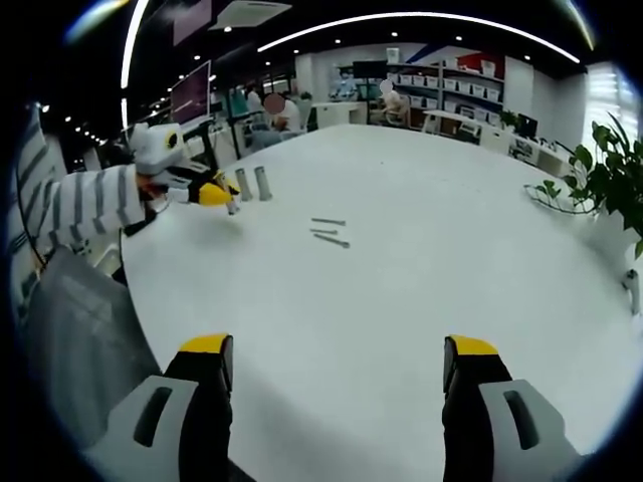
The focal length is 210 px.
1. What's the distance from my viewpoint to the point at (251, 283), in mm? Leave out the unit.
234
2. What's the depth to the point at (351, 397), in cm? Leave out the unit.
13.6
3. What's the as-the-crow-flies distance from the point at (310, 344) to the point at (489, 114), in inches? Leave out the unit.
211.9
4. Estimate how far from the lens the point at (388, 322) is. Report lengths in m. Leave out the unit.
0.186
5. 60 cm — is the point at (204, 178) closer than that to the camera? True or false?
True
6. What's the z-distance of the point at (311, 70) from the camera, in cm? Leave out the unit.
427.2
